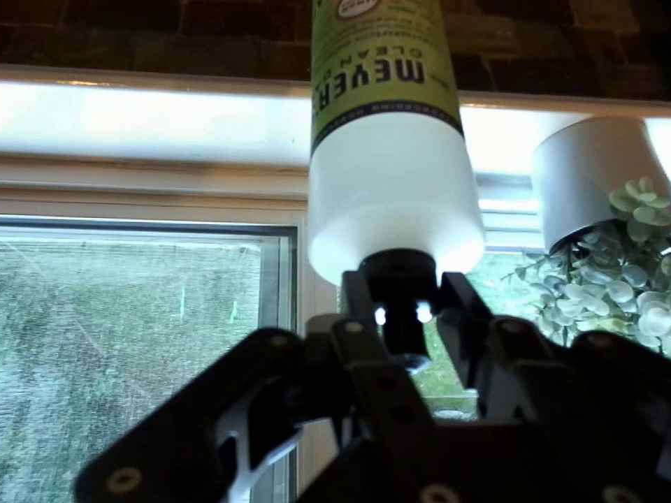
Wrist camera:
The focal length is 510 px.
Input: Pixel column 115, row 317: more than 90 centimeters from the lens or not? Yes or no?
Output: No
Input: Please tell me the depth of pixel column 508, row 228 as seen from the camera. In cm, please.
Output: About 53.1 centimeters from the camera.
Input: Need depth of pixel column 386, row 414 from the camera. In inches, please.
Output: Maybe 3.5 inches.
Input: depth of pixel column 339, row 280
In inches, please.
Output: Its depth is about 7.2 inches.
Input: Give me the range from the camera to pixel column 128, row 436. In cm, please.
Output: Its depth is about 8.6 centimeters.
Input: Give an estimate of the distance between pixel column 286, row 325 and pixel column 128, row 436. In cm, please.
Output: approx 37.3 centimeters
